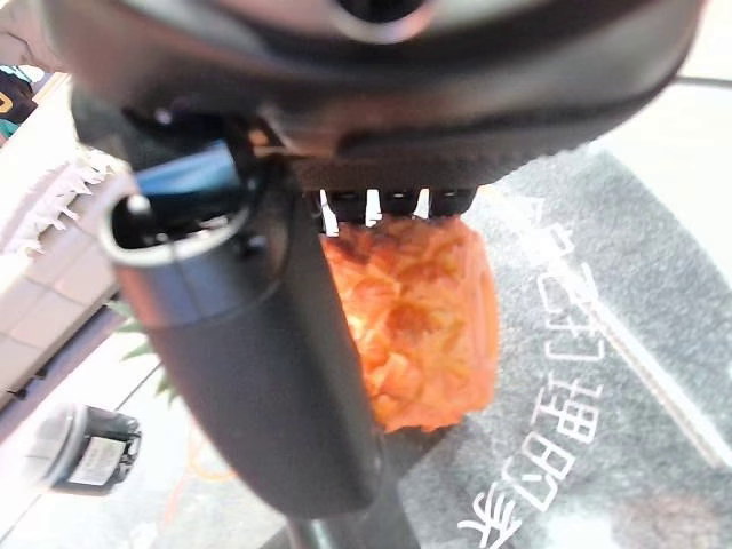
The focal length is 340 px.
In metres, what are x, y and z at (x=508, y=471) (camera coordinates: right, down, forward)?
(0.056, 0.072, 0.132)

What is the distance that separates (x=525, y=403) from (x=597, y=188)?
0.104m

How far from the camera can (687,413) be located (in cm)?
10.8

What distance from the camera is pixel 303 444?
0.063 meters

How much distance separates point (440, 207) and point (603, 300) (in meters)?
0.082

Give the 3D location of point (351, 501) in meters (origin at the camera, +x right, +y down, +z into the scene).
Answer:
(-0.003, 0.047, 0.074)

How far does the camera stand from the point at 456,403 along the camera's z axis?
0.108 m

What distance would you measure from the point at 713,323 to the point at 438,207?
0.333 ft

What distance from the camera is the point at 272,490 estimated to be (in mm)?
67

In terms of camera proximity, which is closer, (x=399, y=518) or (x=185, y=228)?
(x=185, y=228)

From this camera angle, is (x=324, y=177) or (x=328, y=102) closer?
(x=328, y=102)

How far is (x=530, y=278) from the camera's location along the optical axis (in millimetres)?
159

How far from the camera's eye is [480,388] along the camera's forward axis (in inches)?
4.40

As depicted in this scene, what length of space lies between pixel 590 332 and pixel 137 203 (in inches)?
6.00

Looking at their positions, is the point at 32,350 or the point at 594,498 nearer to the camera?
the point at 594,498

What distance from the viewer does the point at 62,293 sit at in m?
1.014

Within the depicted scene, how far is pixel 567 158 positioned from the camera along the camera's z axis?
6.80 inches

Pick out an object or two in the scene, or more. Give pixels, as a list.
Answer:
- pineapple (422,307)
